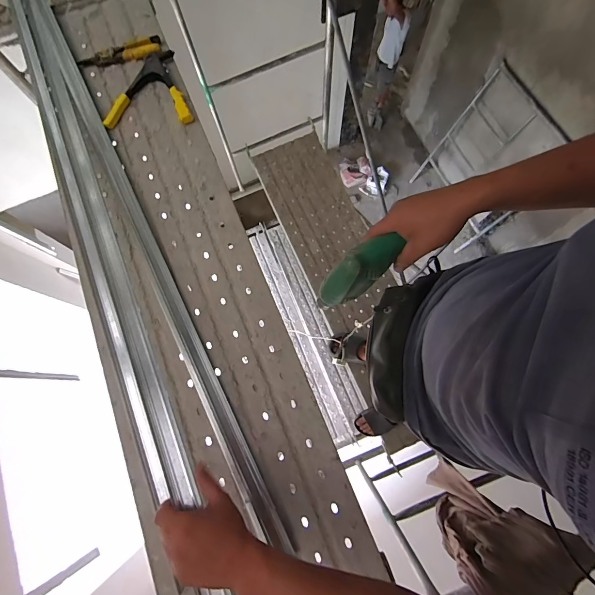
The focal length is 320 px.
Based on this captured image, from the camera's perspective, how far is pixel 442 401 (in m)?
0.43

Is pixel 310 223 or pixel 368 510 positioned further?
pixel 310 223

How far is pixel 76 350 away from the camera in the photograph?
7.443ft

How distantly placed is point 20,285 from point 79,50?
68.68 inches

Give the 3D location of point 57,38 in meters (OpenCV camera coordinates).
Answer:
(-0.672, -0.727, 0.884)

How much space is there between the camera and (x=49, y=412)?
6.375 ft

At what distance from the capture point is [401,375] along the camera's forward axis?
1.834 ft

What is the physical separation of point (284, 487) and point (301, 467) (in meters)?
0.05

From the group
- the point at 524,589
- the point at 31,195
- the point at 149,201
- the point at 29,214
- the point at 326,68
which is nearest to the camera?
the point at 524,589

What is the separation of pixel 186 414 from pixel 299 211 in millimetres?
1242

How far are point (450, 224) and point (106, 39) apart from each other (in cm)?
111.1

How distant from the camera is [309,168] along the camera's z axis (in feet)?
5.55

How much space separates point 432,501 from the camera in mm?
922

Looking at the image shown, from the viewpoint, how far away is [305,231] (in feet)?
5.29

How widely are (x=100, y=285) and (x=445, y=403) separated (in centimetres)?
72.4

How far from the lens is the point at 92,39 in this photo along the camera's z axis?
0.92 meters

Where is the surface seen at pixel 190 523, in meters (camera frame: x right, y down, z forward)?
(-0.130, 0.274, 0.383)

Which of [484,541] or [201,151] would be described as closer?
[484,541]

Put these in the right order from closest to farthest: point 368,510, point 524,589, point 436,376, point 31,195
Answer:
point 436,376 → point 524,589 → point 368,510 → point 31,195

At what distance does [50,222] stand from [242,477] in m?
2.59

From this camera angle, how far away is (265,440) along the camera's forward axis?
606 millimetres

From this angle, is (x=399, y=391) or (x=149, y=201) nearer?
(x=399, y=391)

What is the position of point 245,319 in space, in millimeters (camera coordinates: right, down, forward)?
(-113, 48, 683)
